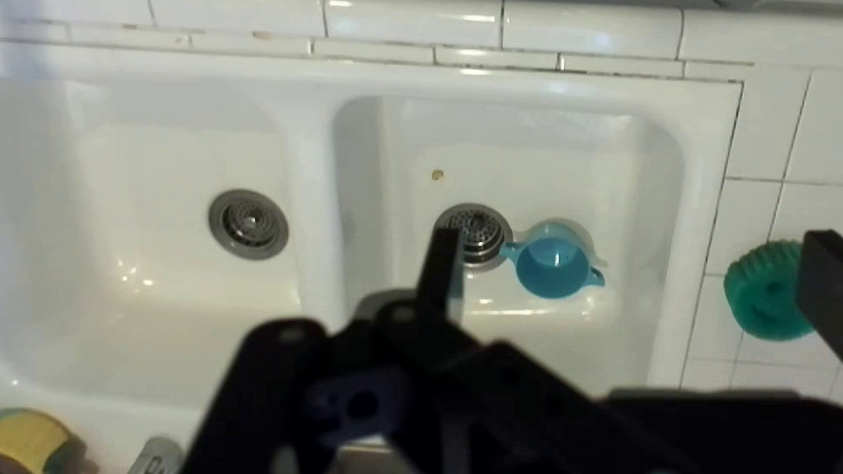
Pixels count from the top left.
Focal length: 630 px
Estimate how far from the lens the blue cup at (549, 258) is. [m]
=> 0.845 metres
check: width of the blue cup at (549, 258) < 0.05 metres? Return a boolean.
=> false
